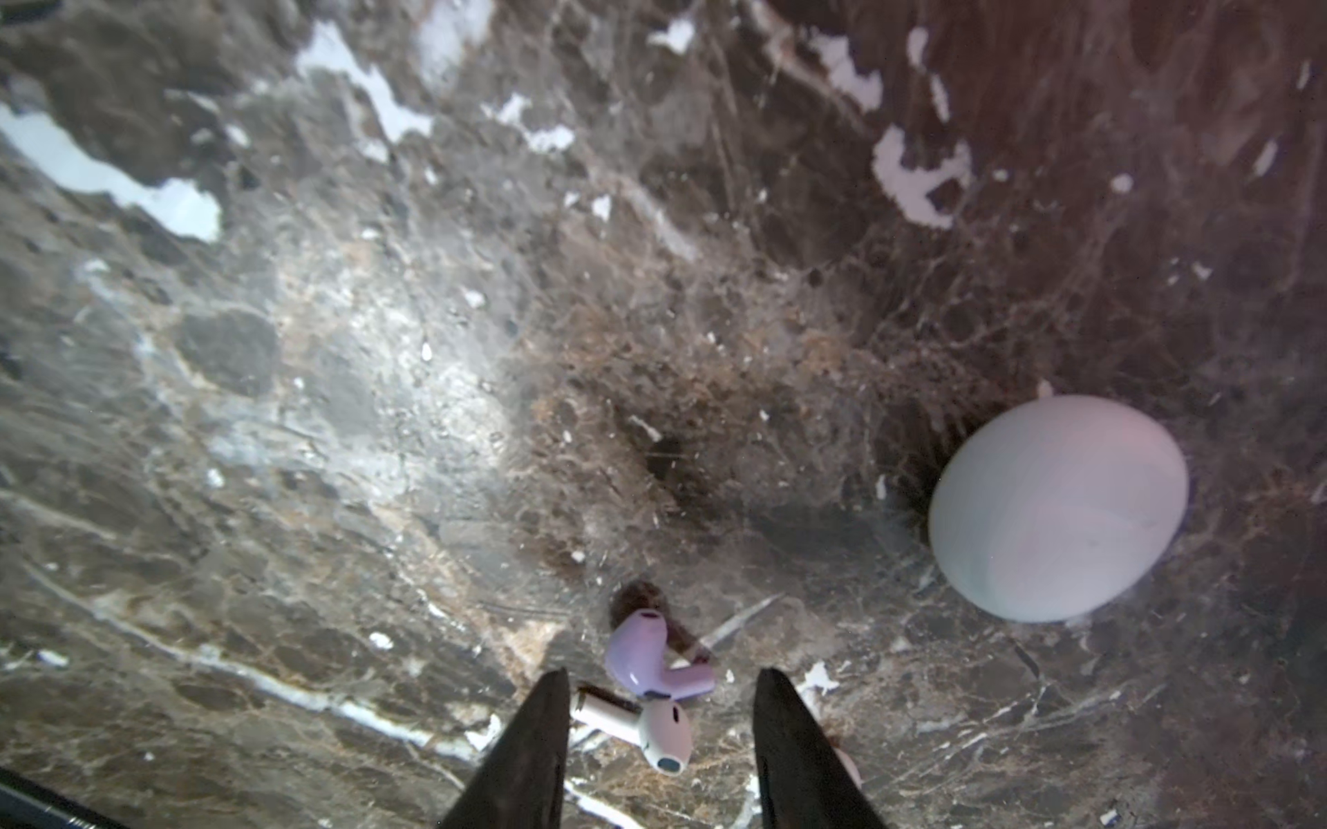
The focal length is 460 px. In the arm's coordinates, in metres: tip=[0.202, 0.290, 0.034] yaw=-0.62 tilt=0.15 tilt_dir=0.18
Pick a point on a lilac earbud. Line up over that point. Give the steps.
Lilac earbud: at (638, 643)
Spot straight below the gripper: (653, 629)
Gap right in the image ≈ -0.004 m
Gap up in the image ≈ -0.002 m
Image right, in the arm's axes = (cos(yaw), sin(yaw)) = (cos(-0.62), sin(-0.62)) = (0.814, -0.581)
Image up, in the arm's axes = (-sin(yaw), cos(yaw)) = (0.581, 0.814)
Move = gap right × image right + gap up × image up = -0.004 × (0.814, -0.581) + (-0.002) × (0.581, 0.814) = (-0.004, 0.001) m
New position = tip + move = (0.202, 0.290) + (-0.004, 0.001) = (0.198, 0.291) m
Length of the move = √((-0.004)² + 0.001²) = 0.004 m
Lined up before moving (within 0.02 m)? 0.004 < 0.02, so yes
